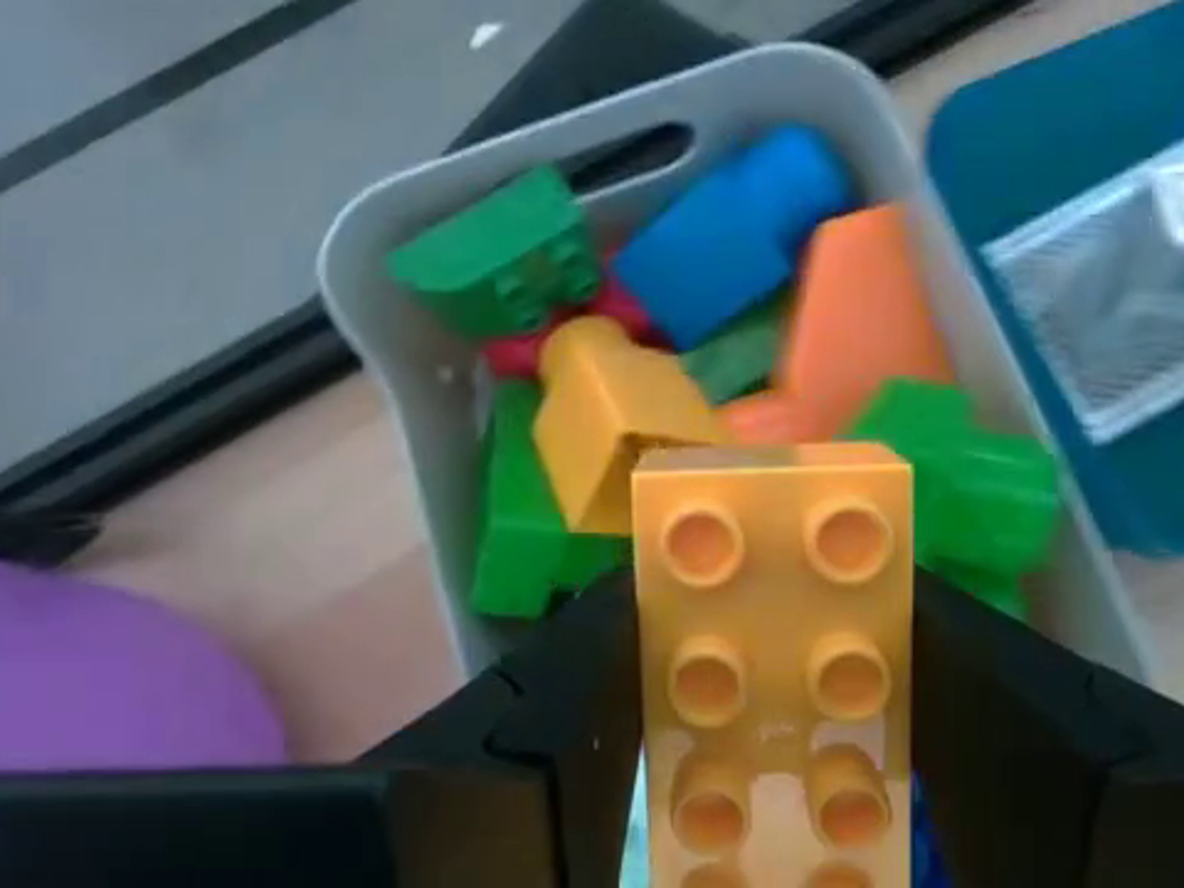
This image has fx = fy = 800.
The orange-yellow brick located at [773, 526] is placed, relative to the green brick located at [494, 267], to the right in this shot.
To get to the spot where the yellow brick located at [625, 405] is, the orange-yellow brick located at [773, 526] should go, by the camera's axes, 2.3 centimetres to the left, 1.9 centimetres up and 9.0 centimetres forward.
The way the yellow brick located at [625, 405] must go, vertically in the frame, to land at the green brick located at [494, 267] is up.
